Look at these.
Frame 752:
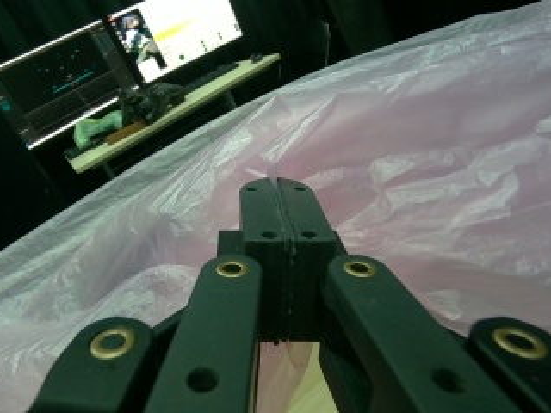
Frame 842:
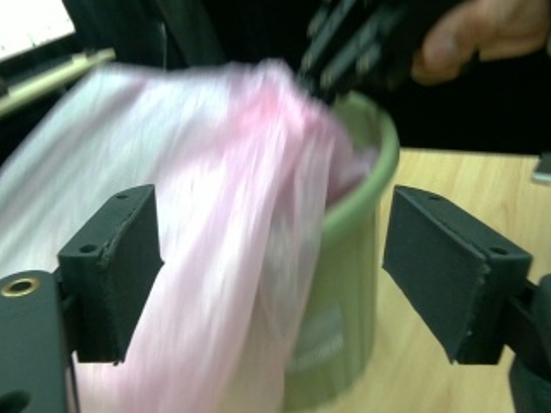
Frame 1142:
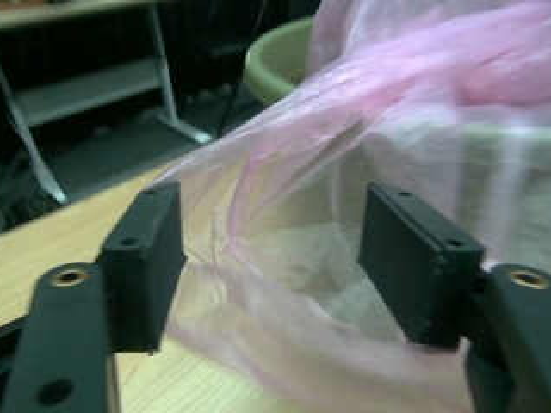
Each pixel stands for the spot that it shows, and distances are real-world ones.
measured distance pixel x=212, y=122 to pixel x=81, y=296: 2.1m
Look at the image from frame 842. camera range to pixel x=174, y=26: 1.4m
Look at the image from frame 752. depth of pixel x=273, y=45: 2.1m
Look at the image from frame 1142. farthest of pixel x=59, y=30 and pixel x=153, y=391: pixel x=59, y=30
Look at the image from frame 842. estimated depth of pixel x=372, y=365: 0.3m
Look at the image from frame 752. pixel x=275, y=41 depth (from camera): 2.1m
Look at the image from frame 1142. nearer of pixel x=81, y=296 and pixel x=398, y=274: pixel x=81, y=296
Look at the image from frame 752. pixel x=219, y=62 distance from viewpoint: 2.0m
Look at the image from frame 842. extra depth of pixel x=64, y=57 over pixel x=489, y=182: 1.2m
